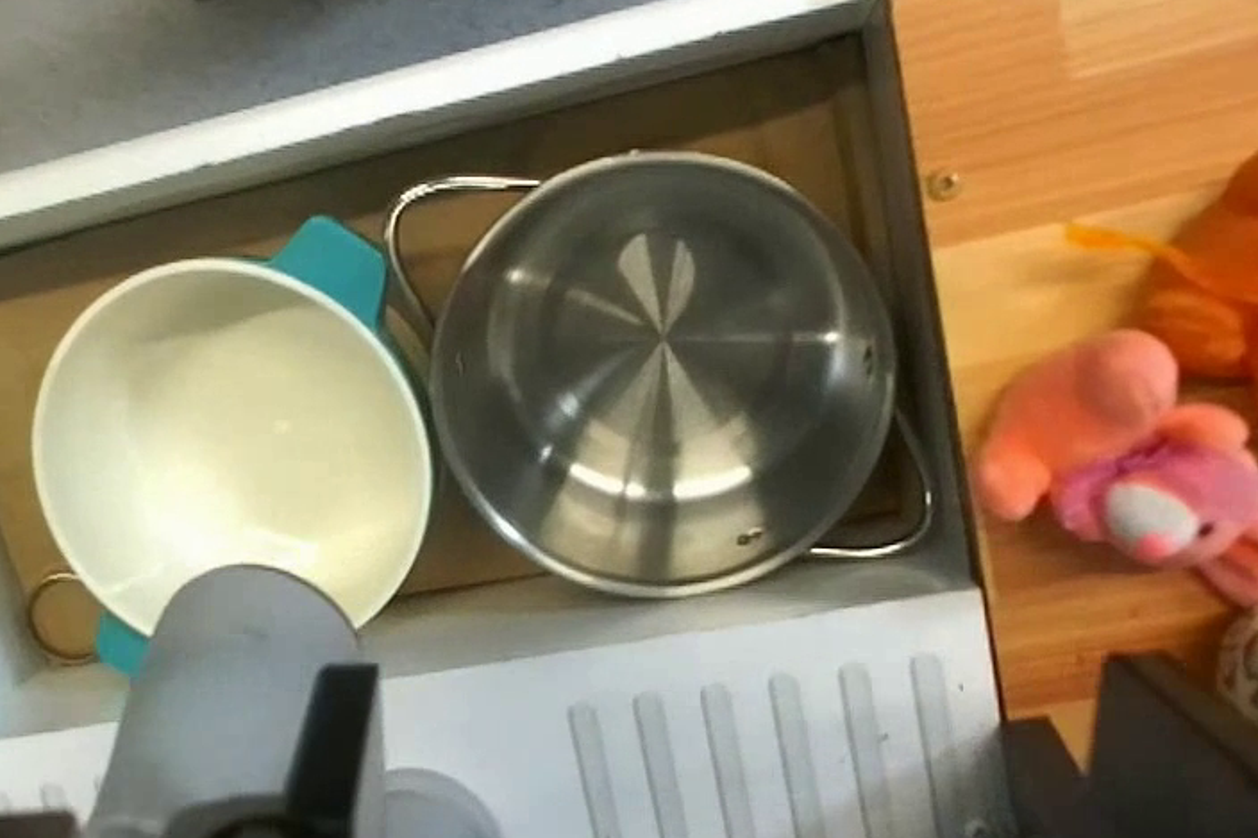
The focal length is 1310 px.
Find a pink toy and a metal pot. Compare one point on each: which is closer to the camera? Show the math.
Pink toy: pixel (1176, 502), depth ≈ 28.8 cm
Metal pot: pixel (660, 345), depth ≈ 39.2 cm
Comparison: 28.8 < 39.2
Answer: pink toy
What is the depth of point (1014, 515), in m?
0.31
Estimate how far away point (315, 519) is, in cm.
45.4
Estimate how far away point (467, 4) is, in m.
0.88
